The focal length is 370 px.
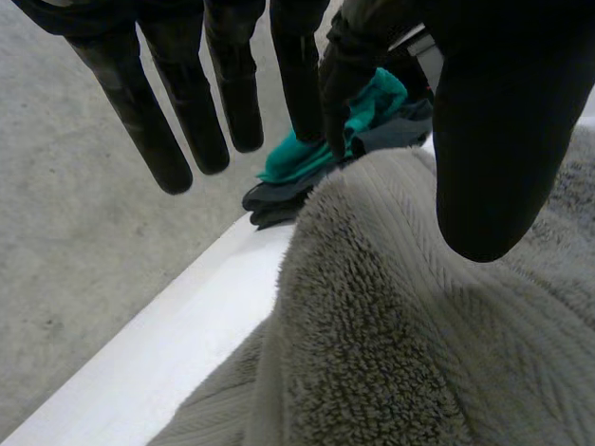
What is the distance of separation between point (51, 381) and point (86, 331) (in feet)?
0.25

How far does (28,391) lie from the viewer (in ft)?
1.59

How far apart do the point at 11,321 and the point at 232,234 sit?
1.184 ft

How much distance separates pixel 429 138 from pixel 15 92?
24.66 inches

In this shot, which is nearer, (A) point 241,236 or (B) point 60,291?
(B) point 60,291

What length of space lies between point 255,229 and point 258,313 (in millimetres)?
311

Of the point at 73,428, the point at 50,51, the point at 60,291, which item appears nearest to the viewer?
the point at 73,428

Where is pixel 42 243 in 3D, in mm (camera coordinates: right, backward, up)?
(-377, -544, -30)

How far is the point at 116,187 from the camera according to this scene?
65.4 cm

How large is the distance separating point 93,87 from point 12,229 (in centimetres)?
30.0

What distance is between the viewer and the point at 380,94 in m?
0.51

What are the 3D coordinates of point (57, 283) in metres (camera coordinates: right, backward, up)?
(-0.354, -0.544, -0.089)

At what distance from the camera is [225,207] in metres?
0.83

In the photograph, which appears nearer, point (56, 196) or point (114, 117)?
point (56, 196)

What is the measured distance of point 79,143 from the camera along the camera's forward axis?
62.7 centimetres

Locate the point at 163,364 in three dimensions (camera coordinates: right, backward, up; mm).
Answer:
(-127, -350, -135)

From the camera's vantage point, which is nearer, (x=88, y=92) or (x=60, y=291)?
(x=60, y=291)

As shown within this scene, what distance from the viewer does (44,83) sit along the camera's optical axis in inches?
24.17

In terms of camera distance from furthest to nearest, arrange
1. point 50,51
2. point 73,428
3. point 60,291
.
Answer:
point 50,51
point 60,291
point 73,428

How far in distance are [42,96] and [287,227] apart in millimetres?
464

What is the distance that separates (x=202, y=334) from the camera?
0.36m

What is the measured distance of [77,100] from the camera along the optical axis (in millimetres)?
647

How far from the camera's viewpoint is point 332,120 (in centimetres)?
24.5
